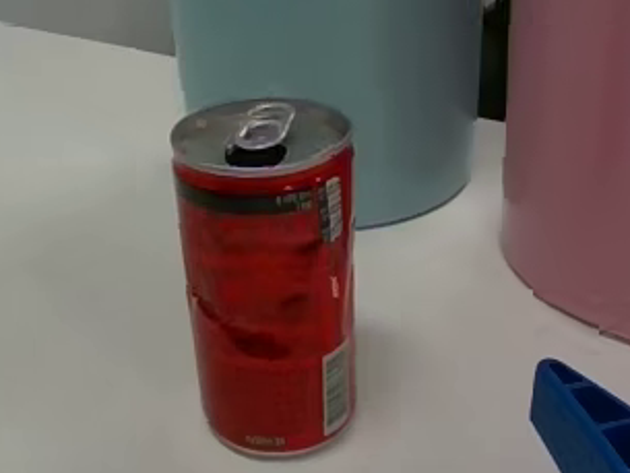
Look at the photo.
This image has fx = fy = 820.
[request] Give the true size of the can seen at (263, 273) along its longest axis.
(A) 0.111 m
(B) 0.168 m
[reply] A
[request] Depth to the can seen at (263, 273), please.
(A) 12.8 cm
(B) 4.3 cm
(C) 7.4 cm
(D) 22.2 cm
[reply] D
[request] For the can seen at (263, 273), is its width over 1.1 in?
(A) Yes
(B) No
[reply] A
